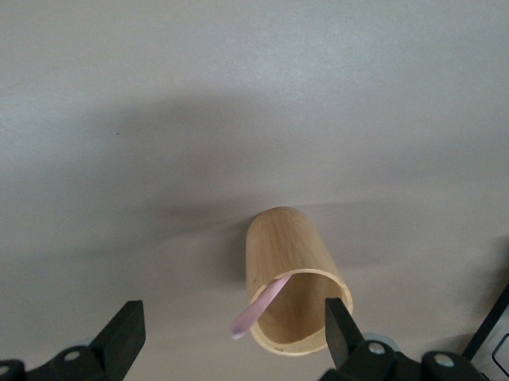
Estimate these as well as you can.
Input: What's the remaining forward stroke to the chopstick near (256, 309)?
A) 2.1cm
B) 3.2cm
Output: B
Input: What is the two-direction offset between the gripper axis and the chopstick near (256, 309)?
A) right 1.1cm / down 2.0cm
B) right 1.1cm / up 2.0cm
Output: A
